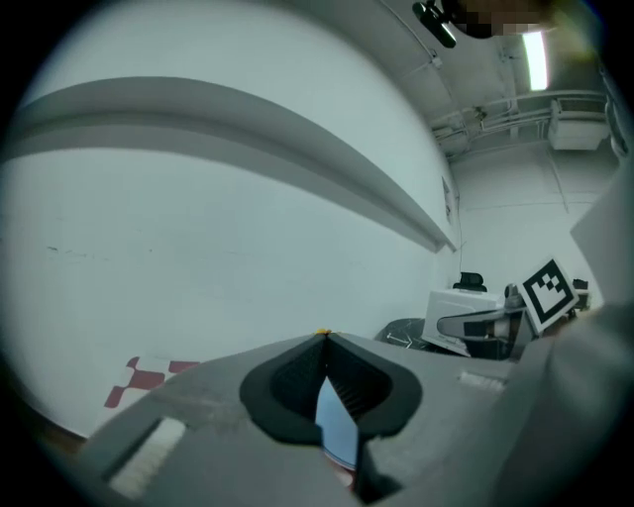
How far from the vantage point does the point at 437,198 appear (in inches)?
43.41

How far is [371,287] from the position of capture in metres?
0.776

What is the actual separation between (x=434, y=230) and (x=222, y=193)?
1.565 m

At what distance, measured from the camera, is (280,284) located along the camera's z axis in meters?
0.498

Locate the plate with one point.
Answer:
(333, 421)

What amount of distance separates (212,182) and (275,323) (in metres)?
0.501

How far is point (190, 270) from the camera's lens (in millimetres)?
342

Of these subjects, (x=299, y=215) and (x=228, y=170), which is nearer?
(x=228, y=170)

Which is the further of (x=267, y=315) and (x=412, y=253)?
(x=412, y=253)

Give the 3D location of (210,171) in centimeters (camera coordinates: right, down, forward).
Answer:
(-33.8, -26.2, 36.2)

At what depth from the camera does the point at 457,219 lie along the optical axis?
1.755m

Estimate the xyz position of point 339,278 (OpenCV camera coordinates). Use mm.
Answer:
(83, 97, 645)

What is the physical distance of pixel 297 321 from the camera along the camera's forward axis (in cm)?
52.7

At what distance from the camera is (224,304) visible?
0.391 meters

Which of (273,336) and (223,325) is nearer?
(223,325)

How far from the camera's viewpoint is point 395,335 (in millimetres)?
658

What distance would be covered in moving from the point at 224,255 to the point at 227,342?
0.268 metres

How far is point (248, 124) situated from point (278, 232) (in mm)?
396
